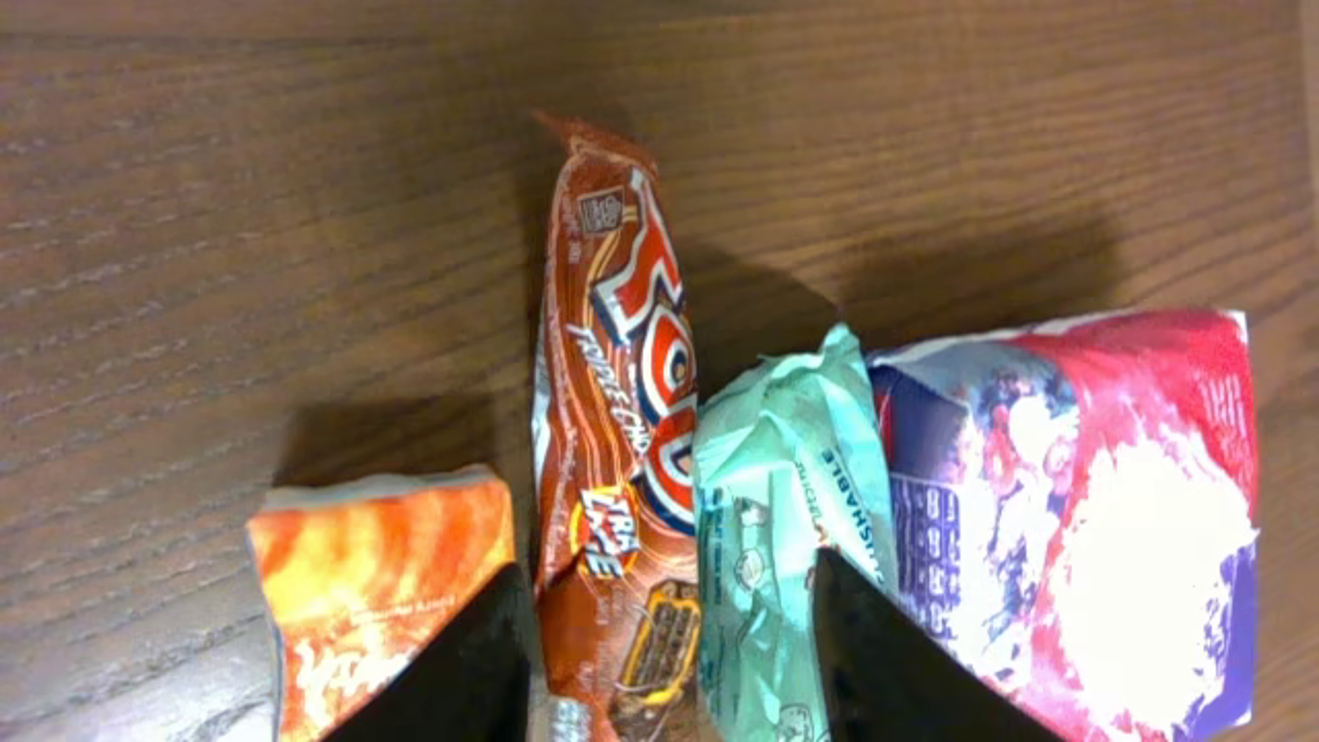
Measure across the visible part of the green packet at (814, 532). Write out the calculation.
Real size ≈ 4.6 cm
Endpoints: (699, 536), (890, 530)
Size in the image = √((890 − 699)² + (536 − 530)²) = 191 px
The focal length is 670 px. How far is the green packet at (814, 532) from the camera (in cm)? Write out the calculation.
Depth = focal length × real size ÷ size in the image = 670 × 4.6 ÷ 191 = 16.1 cm
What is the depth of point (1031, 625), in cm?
16.1
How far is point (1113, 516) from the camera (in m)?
0.17
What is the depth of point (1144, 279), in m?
0.26
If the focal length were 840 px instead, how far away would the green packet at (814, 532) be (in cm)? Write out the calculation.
Depth = focal length × real size ÷ size in the image = 840 × 4.6 ÷ 191 = 20.2 cm
